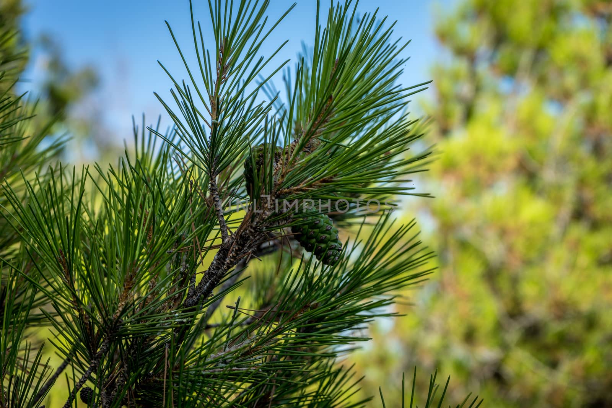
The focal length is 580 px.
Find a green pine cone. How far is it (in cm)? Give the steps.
Position in the image: (258, 163)
Edge pixels: (246, 192), (269, 143)
Apparent size = √((269 - 246)² + (192 - 143)²) = 54 px
True size ≈ 5.5 cm
Distance from the camera = focal length × true size / apparent size = 580 × 5.5 / 54 = 59.1 cm
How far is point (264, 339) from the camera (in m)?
0.57
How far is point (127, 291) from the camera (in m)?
0.51
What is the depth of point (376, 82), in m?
0.54
